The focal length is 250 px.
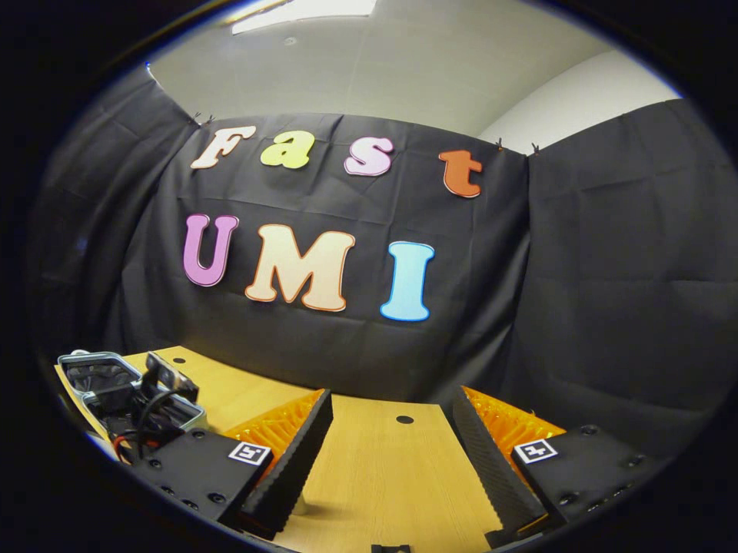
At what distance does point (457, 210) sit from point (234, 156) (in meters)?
1.087

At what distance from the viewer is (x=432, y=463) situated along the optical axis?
421mm

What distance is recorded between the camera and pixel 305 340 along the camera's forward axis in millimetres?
824

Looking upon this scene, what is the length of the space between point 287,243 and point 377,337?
1.641 feet

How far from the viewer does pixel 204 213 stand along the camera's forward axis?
86.1 cm

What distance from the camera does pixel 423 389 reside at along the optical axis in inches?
32.20

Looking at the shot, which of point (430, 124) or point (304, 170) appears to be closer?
point (304, 170)

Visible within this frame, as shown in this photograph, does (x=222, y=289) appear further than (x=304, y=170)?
No

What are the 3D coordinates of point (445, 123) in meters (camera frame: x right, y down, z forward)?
(0.804, -2.001, 2.187)

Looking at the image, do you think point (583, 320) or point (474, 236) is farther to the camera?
point (474, 236)

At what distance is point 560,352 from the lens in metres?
0.597

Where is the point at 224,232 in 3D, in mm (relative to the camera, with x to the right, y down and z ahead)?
(-576, -199, 841)

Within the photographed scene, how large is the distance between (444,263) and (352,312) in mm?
399

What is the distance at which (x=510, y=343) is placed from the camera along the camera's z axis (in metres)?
0.861

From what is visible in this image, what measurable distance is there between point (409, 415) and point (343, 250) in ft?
2.288

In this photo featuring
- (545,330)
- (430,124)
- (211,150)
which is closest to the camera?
(545,330)

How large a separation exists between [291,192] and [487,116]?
7.791 feet

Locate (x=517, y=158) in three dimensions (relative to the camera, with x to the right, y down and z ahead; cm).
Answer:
(76.2, -72.5, 98.3)

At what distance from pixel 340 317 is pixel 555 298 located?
786 millimetres

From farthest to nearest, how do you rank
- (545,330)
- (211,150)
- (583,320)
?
(211,150)
(545,330)
(583,320)

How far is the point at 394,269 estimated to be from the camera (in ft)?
2.874

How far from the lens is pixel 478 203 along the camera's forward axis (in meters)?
0.944

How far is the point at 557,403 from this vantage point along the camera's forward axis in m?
0.514
